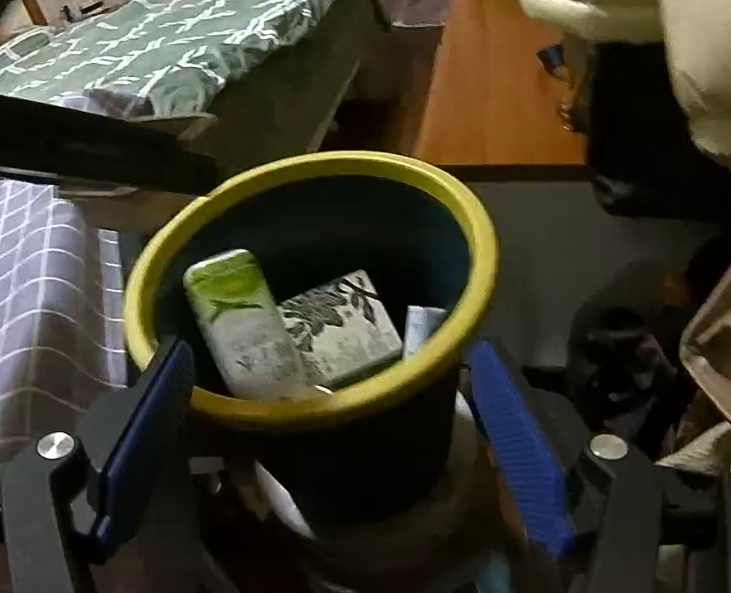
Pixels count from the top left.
estimated depth of the patterned box at x=341, y=327 - 39.1 centimetres
measured depth of the green bottle at x=241, y=323 - 32.8 centimetres
nearer the camera, pixel x=347, y=195 or pixel x=495, y=16 - pixel x=347, y=195
estimated depth of the bin at x=419, y=190 - 35.9 centimetres
depth reading for pixel x=310, y=207 - 40.2 centimetres
pixel x=81, y=255 depth (from camera) - 28.7 centimetres
distance from the bin at x=419, y=190 to pixel x=347, y=195 - 6.4 centimetres
pixel x=20, y=68 distance from lens - 163.0 centimetres
